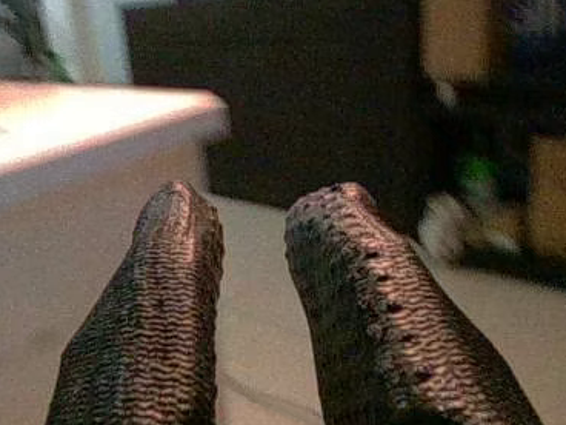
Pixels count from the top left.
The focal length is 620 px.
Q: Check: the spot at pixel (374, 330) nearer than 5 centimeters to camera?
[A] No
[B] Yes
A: [A] No
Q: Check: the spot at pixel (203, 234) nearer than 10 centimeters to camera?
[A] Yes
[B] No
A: [A] Yes
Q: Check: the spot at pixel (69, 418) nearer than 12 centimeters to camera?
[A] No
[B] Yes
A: [B] Yes
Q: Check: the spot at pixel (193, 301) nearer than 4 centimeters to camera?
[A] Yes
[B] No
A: [B] No
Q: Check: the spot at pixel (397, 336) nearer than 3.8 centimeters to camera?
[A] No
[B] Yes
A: [A] No
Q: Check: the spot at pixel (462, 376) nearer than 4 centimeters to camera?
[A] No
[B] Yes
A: [A] No
